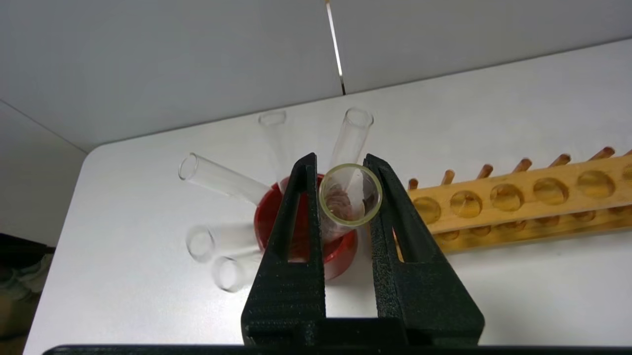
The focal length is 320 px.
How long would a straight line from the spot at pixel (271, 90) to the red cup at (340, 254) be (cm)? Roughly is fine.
25 cm
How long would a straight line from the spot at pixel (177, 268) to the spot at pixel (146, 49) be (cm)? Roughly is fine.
25 cm
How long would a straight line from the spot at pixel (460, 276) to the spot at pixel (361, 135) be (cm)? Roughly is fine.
19 cm
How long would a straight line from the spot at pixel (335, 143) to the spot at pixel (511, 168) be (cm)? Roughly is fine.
19 cm
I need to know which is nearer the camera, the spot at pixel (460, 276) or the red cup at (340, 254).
The red cup at (340, 254)
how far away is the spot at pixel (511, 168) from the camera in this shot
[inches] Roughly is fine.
13 in
